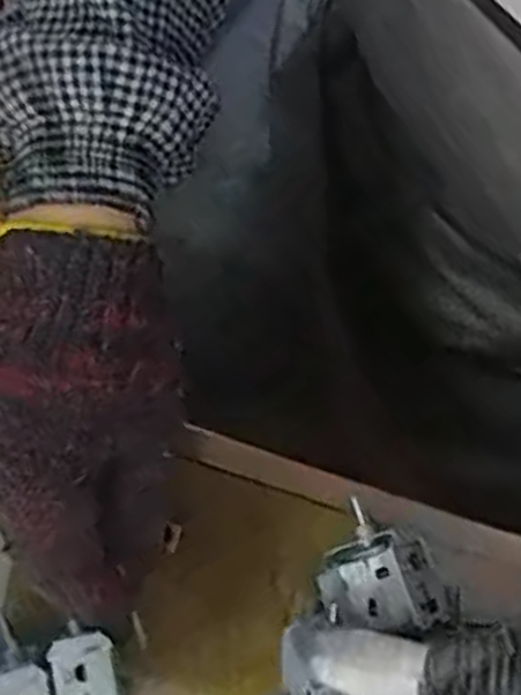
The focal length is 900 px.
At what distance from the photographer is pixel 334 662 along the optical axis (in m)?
0.309

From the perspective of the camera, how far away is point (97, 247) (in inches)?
12.09

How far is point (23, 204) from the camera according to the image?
322mm

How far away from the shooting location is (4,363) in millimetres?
309

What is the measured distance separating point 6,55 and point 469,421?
306 millimetres

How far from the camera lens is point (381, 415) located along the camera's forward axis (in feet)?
1.611

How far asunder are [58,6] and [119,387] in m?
0.144

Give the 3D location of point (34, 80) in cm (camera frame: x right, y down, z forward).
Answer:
(-7.8, -9.2, 30.7)

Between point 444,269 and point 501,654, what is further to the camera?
point 444,269

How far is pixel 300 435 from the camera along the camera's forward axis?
1.596ft

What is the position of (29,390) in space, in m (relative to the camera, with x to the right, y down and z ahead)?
(-0.078, 0.015, 0.301)

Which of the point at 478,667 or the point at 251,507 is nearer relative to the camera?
the point at 478,667

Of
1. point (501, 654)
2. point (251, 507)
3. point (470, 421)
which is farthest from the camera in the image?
point (470, 421)

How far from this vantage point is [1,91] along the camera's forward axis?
0.315 m

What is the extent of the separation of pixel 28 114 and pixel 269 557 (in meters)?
0.219

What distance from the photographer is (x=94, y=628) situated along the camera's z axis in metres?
0.344

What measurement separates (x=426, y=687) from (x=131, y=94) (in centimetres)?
22.5

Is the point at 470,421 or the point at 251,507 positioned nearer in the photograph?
the point at 251,507

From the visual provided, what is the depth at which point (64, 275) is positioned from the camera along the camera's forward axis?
30.5 cm

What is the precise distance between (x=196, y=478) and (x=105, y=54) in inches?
7.37

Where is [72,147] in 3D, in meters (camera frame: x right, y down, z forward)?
(-0.066, -0.070, 0.312)

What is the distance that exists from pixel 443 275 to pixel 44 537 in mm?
243

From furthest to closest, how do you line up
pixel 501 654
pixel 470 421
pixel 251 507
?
pixel 470 421, pixel 251 507, pixel 501 654
